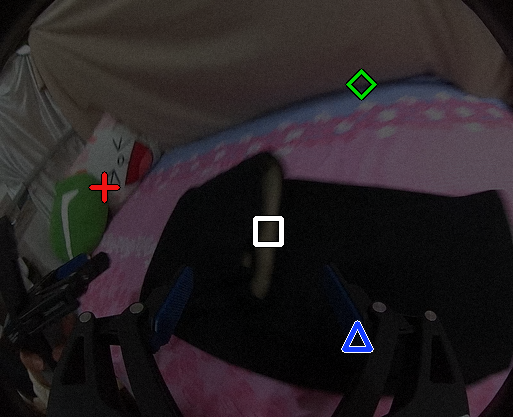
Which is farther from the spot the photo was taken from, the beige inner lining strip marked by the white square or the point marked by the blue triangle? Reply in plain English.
The beige inner lining strip marked by the white square is more distant.
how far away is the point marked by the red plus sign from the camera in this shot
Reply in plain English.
It's 0.603 m away.
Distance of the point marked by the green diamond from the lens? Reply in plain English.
It's roughly 0.334 m from the lens.
